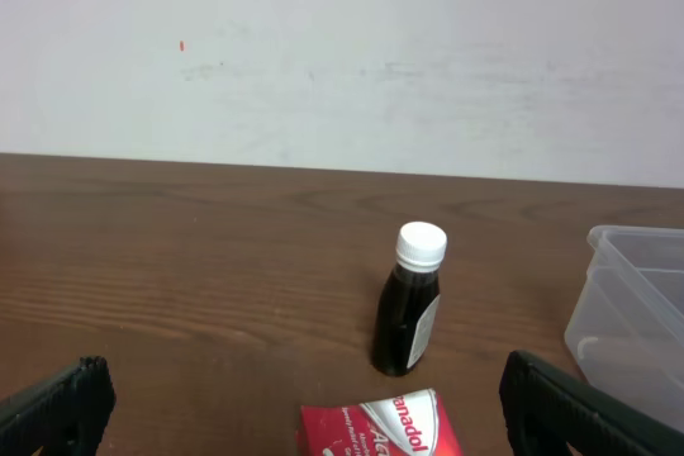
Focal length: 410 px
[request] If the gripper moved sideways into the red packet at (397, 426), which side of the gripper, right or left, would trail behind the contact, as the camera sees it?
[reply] left
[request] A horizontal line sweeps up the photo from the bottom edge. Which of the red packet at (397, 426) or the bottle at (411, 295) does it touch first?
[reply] the red packet
